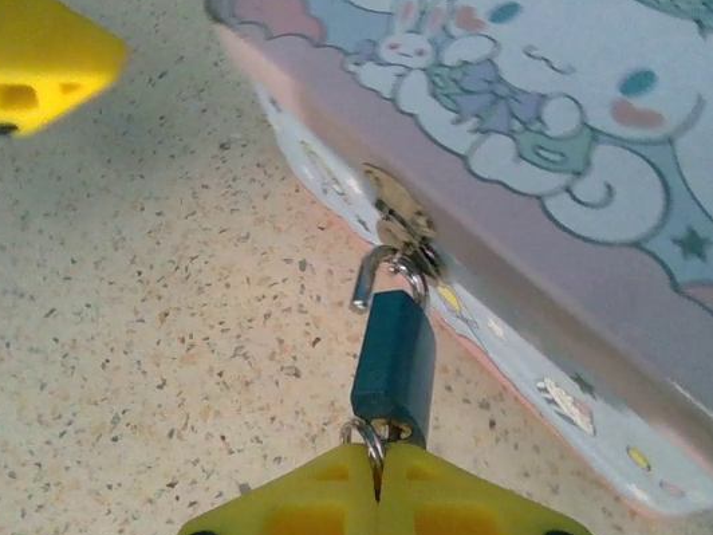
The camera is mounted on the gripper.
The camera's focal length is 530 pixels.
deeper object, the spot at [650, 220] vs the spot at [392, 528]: the spot at [650, 220]
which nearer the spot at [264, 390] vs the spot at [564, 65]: the spot at [564, 65]
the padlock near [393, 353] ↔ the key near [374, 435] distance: 0.015 meters
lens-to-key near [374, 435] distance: 0.091 meters
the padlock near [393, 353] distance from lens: 0.096 meters
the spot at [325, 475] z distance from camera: 0.079 meters
